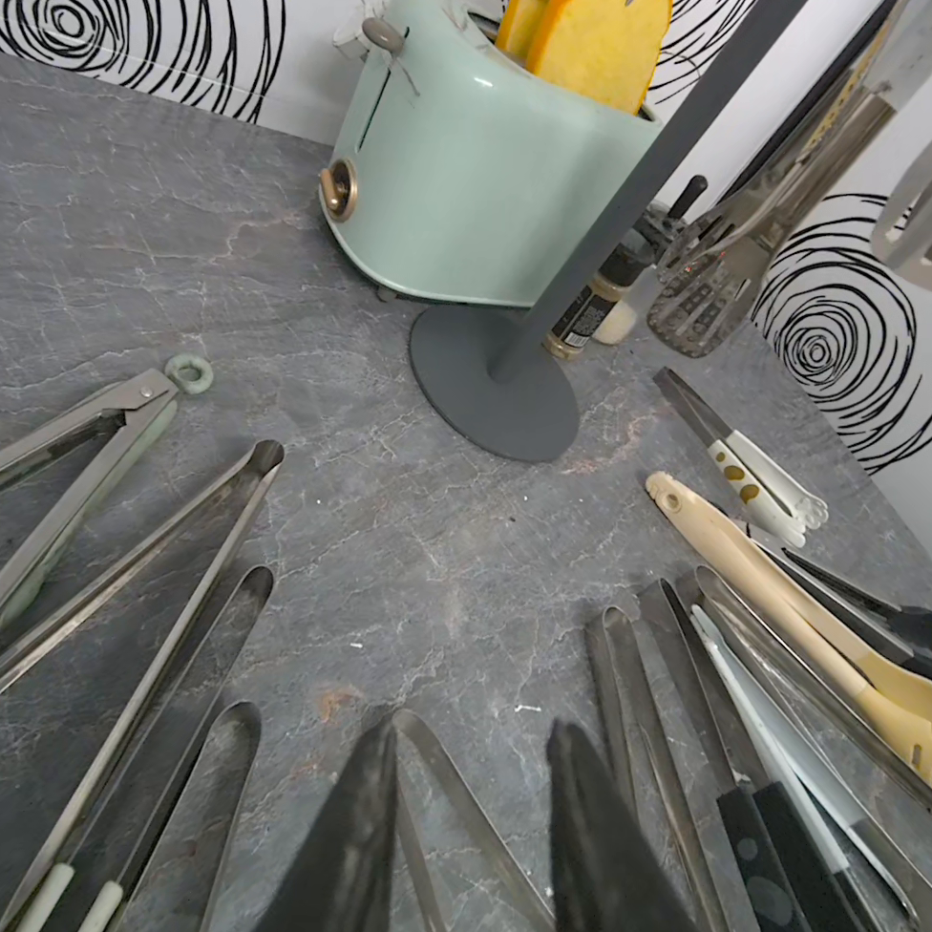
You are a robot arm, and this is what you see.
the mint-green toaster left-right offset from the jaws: right 0.006 m
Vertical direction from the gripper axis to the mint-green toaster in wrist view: up
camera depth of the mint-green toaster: 0.397 m
